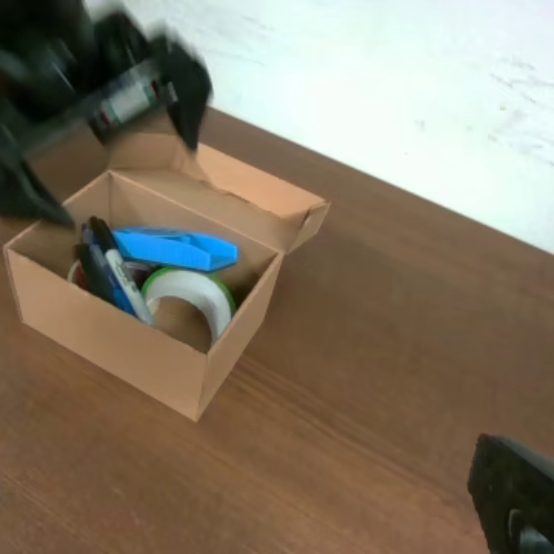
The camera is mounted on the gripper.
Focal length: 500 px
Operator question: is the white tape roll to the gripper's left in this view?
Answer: yes
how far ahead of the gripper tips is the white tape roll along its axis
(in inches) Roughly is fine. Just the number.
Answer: 13
